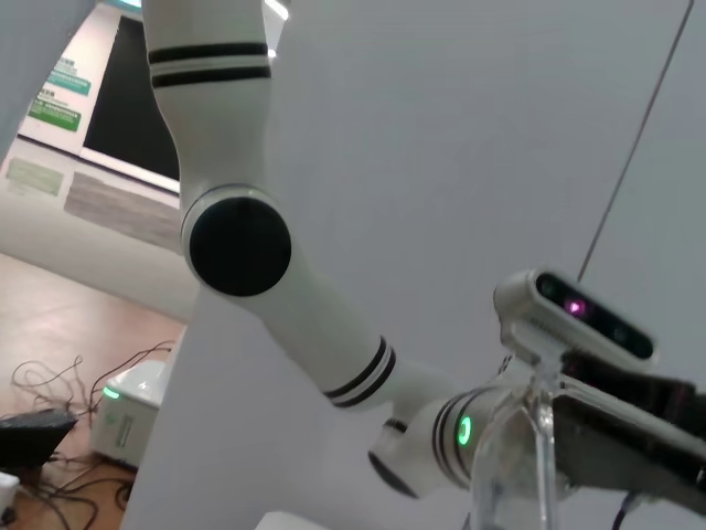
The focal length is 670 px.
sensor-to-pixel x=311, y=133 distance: 71.1 cm
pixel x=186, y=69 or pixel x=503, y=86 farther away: pixel x=503, y=86
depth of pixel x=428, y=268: 70.3 cm
